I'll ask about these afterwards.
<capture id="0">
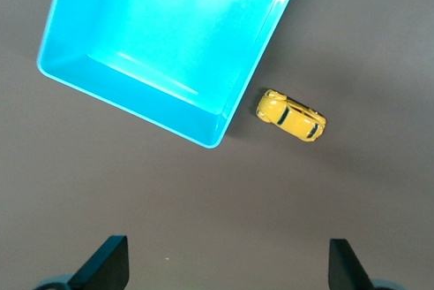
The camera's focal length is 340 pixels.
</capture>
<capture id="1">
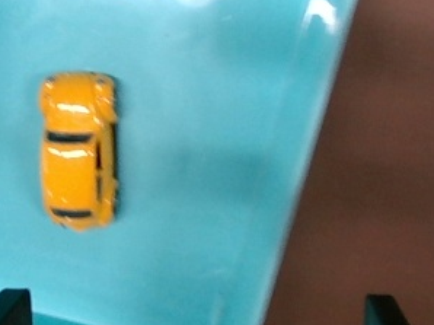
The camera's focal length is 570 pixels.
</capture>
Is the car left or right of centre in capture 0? Right
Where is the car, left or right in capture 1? Left
